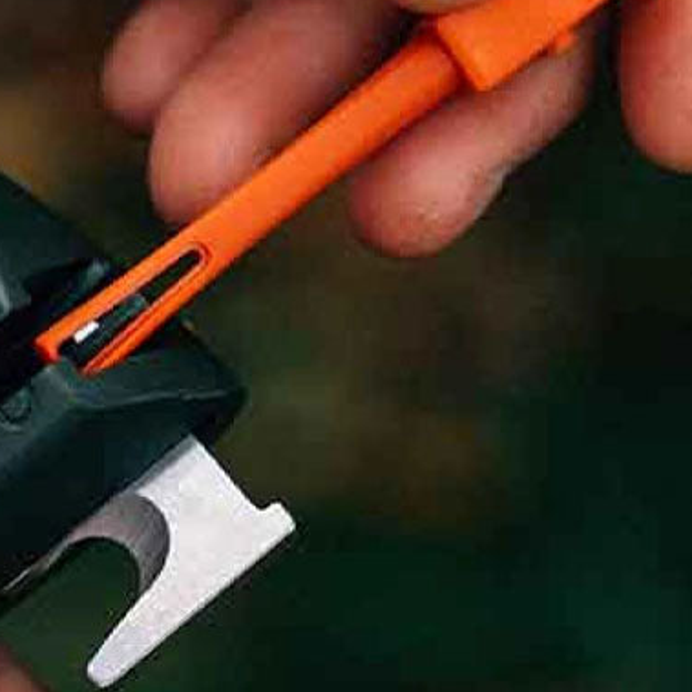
[request] Can you see whether point [420, 623] or the orange plastic tool @ [375, 121] is farther from the camera?
[reply] point [420, 623]
[request] Can you see whether point [681, 95] or point [470, 605] is farther from the camera?
[reply] point [470, 605]
[request] What distance separates the metal blade @ [174, 550] from the camera (centimeters)?
[reply] 32.6
